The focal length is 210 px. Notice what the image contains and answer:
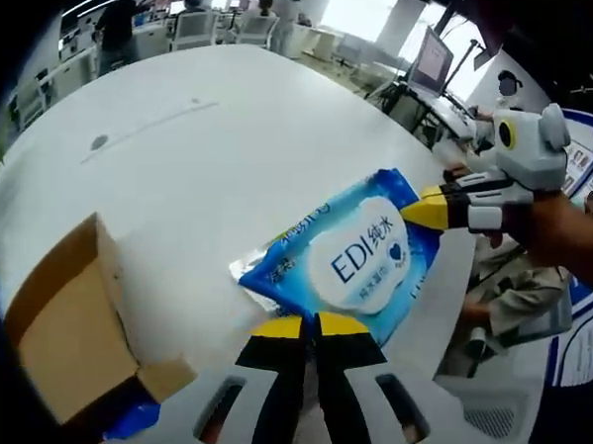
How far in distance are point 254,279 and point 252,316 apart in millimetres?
90

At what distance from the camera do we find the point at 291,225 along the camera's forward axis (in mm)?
236

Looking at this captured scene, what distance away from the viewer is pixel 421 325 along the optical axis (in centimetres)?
20.2

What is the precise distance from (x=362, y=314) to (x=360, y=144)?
0.342 m

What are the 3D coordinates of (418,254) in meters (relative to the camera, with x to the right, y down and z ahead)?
(0.110, 0.030, 0.165)

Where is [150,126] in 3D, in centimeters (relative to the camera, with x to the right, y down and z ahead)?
(-25.7, -16.4, 27.0)

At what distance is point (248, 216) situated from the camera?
229 millimetres

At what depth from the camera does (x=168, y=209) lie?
0.675ft

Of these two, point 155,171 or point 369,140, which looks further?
point 369,140

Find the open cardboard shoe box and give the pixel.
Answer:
[71,326]

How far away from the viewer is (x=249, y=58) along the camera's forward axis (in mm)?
559

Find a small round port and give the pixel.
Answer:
[98,142]

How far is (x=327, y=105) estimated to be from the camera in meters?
0.445

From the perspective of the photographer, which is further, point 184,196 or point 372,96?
point 372,96

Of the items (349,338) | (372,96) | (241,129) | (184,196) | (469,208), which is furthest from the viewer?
(372,96)

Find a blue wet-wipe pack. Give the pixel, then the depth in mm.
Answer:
(351, 259), 132 mm

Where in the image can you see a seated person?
[507, 281]

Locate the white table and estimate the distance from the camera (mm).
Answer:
(185, 153), 254 mm

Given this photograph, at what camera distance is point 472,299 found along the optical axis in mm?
497

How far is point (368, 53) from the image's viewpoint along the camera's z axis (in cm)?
277.5

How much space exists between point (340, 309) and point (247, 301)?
0.319ft

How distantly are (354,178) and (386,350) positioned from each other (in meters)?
0.247
